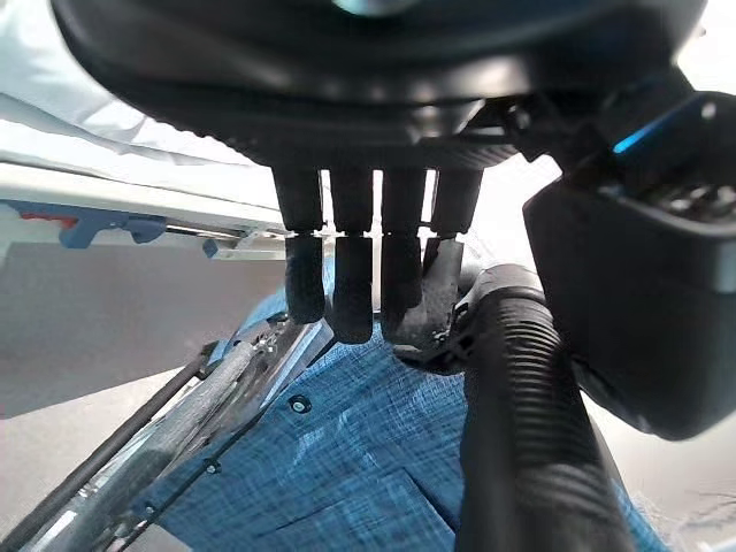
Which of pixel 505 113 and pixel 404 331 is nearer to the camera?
pixel 505 113

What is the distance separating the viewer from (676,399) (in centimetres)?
6.0

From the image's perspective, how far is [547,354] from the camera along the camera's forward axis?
79 mm

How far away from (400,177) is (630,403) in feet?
0.26

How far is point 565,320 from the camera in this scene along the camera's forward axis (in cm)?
7.3

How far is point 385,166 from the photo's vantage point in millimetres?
81

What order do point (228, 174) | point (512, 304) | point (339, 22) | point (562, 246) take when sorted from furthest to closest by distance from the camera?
point (228, 174) > point (512, 304) > point (562, 246) > point (339, 22)

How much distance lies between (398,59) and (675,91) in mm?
39

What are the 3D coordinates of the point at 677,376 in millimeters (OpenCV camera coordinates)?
(49, 15, 58)

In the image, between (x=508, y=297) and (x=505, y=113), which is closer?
(x=505, y=113)

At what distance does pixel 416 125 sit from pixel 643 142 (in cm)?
3.4

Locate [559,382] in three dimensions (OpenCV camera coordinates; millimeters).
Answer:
(37, 20, 73)

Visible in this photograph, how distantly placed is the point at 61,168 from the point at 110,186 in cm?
2.9

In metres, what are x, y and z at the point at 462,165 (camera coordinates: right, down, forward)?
(0.018, -0.028, 0.080)

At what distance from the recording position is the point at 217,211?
1.105ft

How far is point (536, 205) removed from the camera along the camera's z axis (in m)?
0.07

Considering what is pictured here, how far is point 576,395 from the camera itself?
7.3 cm

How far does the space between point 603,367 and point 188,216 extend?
34.8cm

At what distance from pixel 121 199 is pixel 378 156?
0.901 ft

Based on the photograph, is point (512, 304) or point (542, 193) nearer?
point (542, 193)

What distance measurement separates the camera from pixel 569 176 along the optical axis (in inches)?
2.34

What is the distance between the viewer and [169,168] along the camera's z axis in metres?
0.30

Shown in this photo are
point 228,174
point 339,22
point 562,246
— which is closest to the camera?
point 339,22
